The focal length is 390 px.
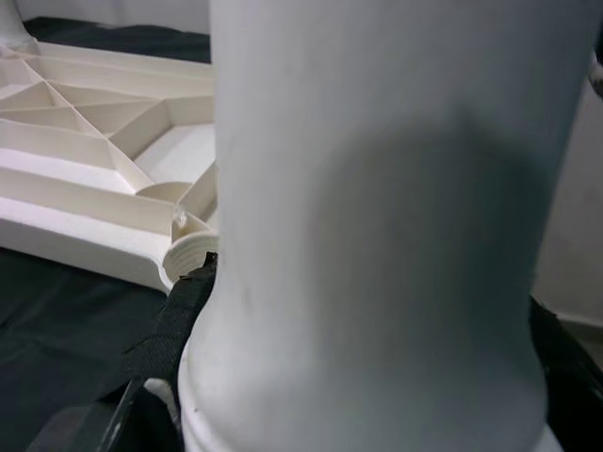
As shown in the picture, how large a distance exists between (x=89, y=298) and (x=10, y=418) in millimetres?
84

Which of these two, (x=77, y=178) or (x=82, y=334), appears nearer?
(x=82, y=334)

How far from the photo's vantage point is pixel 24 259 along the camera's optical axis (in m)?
0.307

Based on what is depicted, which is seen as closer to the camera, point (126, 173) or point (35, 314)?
point (35, 314)

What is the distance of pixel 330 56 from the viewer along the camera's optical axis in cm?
4.5

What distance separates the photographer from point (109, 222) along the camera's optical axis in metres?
0.306

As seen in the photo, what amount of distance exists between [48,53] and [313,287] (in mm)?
738

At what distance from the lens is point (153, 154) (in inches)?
16.53

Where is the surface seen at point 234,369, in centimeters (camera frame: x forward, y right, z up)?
(6.1, -1.2, -2.2)

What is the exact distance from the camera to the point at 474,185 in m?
0.051

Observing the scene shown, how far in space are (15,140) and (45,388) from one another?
0.308 m

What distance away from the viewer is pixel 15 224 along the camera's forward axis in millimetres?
294

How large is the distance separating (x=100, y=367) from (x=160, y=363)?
21.2cm

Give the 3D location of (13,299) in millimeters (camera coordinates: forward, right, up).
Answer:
(276, -214, -52)

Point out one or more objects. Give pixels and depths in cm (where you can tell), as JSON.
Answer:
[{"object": "socket", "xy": [189, 254]}, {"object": "leg", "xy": [376, 235], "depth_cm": 5.1}]

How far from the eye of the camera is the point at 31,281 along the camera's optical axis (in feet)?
0.949

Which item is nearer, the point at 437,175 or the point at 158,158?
the point at 437,175

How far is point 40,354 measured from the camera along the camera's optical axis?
24.4cm
